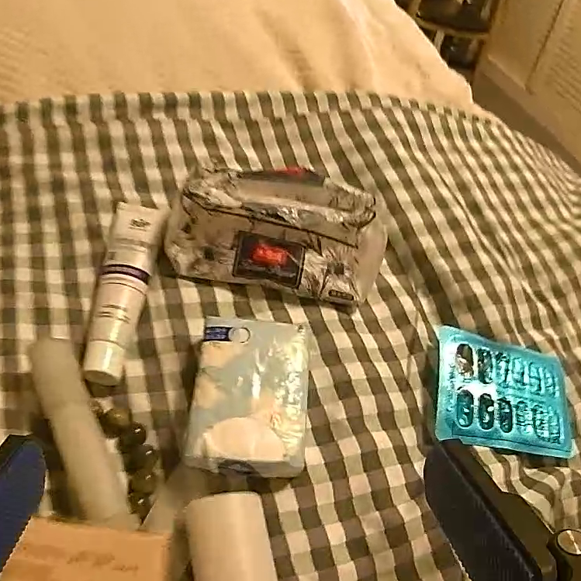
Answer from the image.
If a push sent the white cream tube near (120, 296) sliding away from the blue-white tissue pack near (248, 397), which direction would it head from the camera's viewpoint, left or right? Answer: left
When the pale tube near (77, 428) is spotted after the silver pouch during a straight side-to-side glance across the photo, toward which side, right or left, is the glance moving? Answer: left
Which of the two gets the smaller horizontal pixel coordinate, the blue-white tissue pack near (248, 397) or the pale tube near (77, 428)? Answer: the pale tube
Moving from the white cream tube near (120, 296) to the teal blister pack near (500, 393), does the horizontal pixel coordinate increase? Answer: yes
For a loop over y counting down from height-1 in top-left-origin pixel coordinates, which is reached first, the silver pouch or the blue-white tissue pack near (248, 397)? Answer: the blue-white tissue pack
